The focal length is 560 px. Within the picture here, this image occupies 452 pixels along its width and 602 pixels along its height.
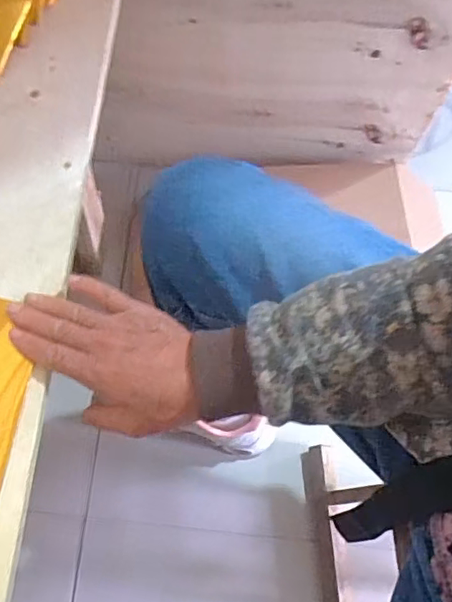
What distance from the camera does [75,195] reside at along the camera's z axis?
478 millimetres

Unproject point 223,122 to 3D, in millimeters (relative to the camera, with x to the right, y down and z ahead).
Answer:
(-9, -273, 950)

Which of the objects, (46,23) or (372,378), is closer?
(372,378)

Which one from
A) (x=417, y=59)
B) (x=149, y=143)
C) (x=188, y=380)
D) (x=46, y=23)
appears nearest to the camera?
(x=188, y=380)

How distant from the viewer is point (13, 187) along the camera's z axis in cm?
48.4

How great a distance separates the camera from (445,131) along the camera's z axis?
45.39 inches

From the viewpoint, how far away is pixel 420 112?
36.00 inches

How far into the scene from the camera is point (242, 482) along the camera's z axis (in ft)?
2.629

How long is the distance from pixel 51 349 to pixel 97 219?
477 mm

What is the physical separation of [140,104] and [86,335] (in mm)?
583

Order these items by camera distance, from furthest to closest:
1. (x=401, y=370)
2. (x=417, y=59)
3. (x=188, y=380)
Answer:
(x=417, y=59) → (x=188, y=380) → (x=401, y=370)

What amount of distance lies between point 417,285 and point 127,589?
0.614 m

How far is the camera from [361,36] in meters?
0.799

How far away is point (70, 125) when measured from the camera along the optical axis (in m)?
0.514

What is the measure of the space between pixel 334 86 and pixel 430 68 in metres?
0.124

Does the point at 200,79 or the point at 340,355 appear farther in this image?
the point at 200,79

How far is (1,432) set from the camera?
39.6 centimetres

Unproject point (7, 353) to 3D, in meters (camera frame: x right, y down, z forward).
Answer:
(-0.165, 0.040, 0.412)

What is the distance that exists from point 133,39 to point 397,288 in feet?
1.973

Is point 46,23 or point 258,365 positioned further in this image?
point 46,23

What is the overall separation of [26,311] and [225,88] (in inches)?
22.62

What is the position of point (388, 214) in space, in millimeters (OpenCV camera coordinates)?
(280, -142, 1048)

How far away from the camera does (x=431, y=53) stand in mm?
818
